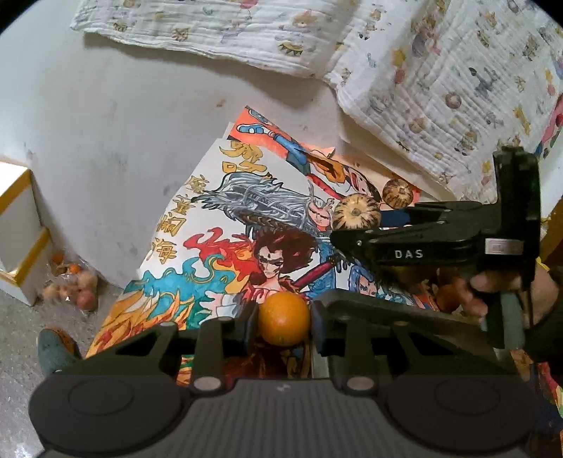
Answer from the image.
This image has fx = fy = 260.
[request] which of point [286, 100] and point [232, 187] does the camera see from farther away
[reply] point [286, 100]
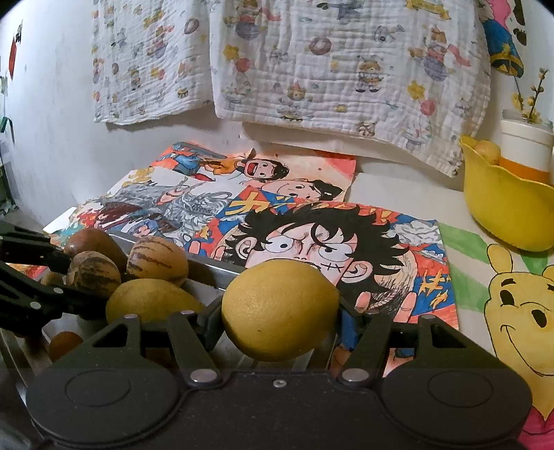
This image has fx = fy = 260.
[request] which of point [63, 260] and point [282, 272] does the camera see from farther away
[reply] point [63, 260]
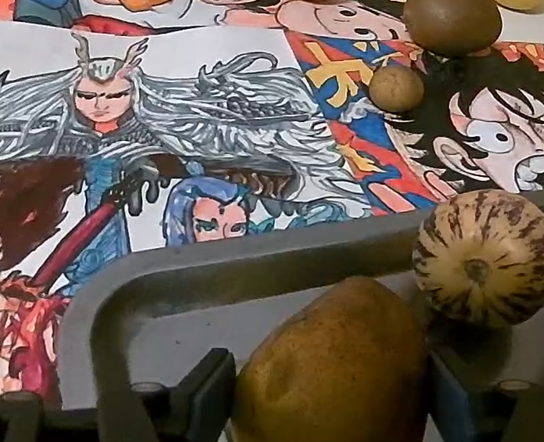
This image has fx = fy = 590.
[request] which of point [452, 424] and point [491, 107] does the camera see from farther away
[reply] point [491, 107]
